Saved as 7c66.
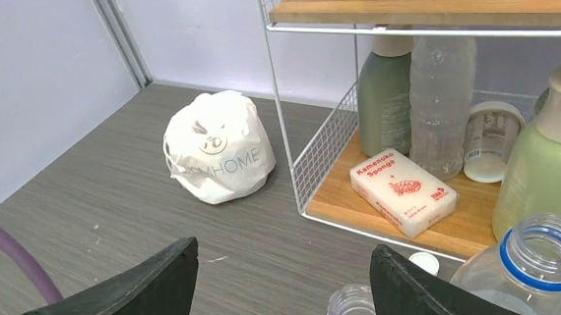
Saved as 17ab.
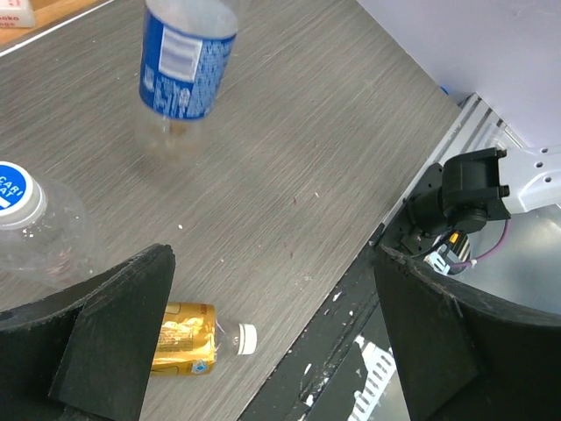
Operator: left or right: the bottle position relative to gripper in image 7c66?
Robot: Right.
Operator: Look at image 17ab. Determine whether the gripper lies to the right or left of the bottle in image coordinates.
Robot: Right.
